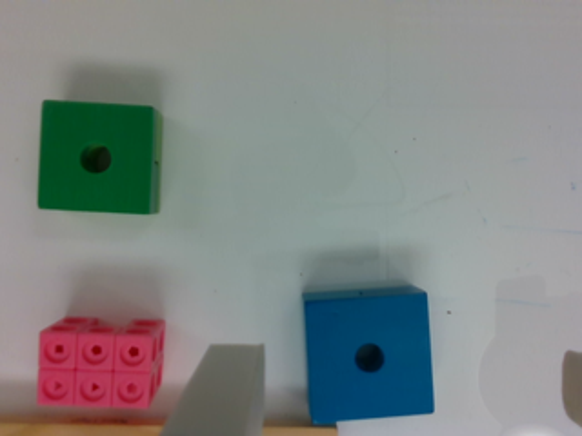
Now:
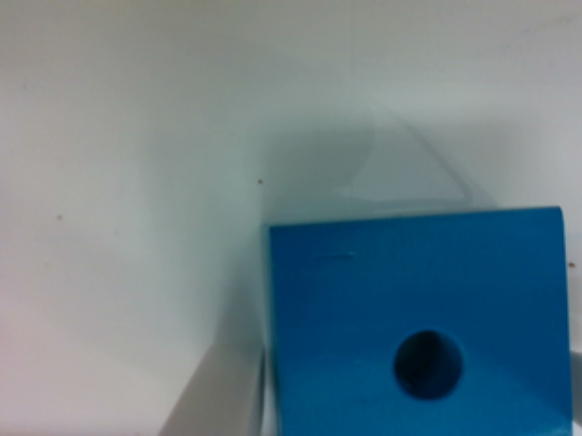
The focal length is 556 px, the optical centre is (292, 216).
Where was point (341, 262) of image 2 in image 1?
[333, 315]
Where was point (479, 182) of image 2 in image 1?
[402, 274]
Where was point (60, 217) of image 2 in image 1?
[216, 290]
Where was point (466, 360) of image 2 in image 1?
[385, 356]
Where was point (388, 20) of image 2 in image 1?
[359, 201]
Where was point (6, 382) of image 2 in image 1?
[192, 361]
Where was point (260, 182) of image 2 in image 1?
[301, 274]
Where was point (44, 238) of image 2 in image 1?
[209, 299]
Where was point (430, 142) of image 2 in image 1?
[379, 256]
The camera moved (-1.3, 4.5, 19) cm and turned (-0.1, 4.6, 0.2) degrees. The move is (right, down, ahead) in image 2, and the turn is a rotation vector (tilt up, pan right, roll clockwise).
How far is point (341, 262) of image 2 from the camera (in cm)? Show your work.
Match in image 1: (333, 315)
Lens distortion: small
With the camera's turn undone = (333, 315) rotated by (0.1, -4.6, -0.2) degrees = (289, 314)
Parallax in x = 289 - 341 = -52 px
Pixels from centre = 289 - 292 = -3 px
Depth = (focal length × move right - pixels from centre × move ahead) / parallax = (556 × (-1.3) - (-3) × 19) / (-52) = (-722.8 - (-57)) / (-52) = -665.8 / (-52) = 12.8 cm
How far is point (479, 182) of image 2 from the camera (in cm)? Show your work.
Match in image 1: (402, 274)
Lens distortion: small
With the camera's turn undone = (402, 274) rotated by (0.1, -4.6, -0.2) degrees = (356, 272)
Parallax in x = 356 - 479 = -123 px
Pixels from centre = 356 - 292 = 64 px
Depth = (focal length × move right - pixels from centre × move ahead) / parallax = (556 × (-1.3) - 64 × 19) / (-123) = (-722.8 - 1216) / (-123) = -1938.8 / (-123) = 15.8 cm
